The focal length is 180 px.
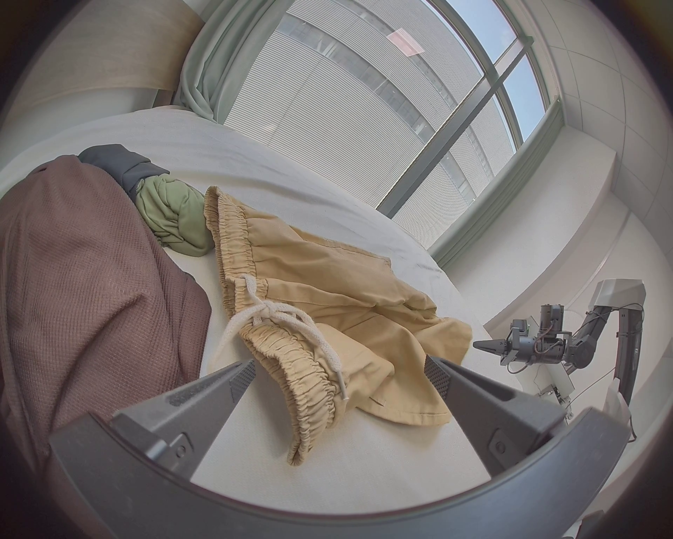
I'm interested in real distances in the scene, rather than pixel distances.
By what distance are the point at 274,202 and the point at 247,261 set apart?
27.3 cm

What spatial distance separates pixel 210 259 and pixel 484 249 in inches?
88.04

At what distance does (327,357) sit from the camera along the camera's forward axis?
12.3 centimetres

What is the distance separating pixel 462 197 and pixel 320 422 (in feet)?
6.457

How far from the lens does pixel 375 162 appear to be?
3.901 ft

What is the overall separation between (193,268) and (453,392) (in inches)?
9.53

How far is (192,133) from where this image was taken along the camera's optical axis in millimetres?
401

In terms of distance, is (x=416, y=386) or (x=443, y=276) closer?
(x=416, y=386)

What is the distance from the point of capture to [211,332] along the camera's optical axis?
0.460ft

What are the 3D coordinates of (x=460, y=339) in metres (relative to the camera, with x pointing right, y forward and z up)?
(0.262, 0.322, -0.148)

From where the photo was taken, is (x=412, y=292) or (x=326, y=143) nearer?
(x=412, y=292)

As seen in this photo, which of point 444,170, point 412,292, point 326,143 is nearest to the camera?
point 412,292

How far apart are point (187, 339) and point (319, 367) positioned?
0.357 feet

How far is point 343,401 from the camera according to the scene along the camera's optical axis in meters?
0.110

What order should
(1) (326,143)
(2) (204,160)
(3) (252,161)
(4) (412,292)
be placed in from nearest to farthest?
(4) (412,292)
(2) (204,160)
(3) (252,161)
(1) (326,143)

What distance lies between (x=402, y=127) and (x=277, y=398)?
1.539 meters

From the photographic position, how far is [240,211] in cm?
18.1

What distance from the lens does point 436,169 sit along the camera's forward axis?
4.019 feet

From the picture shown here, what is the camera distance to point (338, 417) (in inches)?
4.25

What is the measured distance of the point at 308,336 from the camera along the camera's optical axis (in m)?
0.136

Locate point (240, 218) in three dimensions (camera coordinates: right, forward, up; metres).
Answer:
(-0.102, 0.176, 0.055)

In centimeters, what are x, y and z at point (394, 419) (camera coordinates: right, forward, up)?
(7.0, 17.1, -17.8)

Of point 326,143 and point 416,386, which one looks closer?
point 416,386
